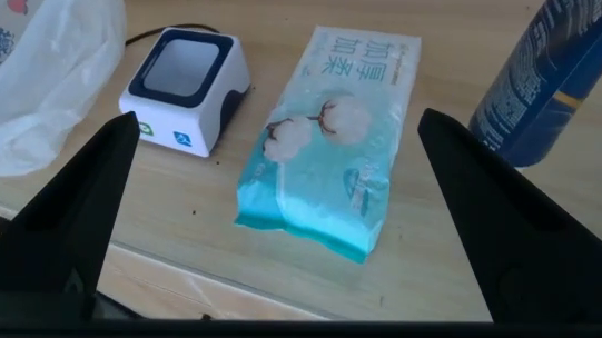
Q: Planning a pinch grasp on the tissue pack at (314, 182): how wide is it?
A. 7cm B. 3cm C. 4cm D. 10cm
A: D. 10cm
